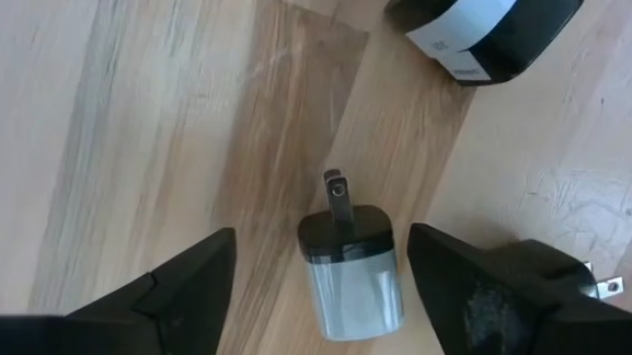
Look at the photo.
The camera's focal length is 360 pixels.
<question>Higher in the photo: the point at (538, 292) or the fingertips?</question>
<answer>the fingertips</answer>
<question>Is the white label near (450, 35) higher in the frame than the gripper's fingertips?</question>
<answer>yes</answer>
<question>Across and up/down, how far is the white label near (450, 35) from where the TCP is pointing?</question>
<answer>1 inch right and 2 inches up</answer>
